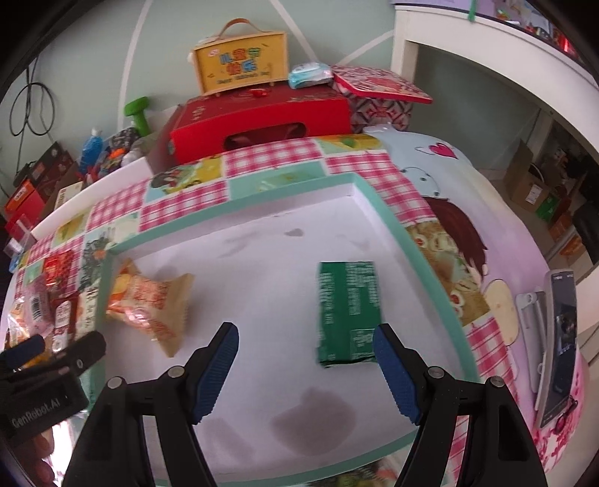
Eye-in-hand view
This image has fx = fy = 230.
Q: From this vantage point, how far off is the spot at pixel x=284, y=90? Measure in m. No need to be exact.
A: Roughly 0.38 meters from the viewpoint.
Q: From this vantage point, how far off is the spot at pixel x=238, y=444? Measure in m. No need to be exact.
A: Roughly 0.12 meters from the viewpoint.
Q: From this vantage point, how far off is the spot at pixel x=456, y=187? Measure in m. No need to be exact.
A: Roughly 0.25 meters from the viewpoint.
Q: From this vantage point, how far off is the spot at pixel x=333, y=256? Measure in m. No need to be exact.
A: Roughly 0.20 meters from the viewpoint.
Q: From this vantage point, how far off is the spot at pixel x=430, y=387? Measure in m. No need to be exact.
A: Roughly 0.06 meters from the viewpoint.
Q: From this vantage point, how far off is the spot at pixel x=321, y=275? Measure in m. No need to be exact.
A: Roughly 0.16 meters from the viewpoint.
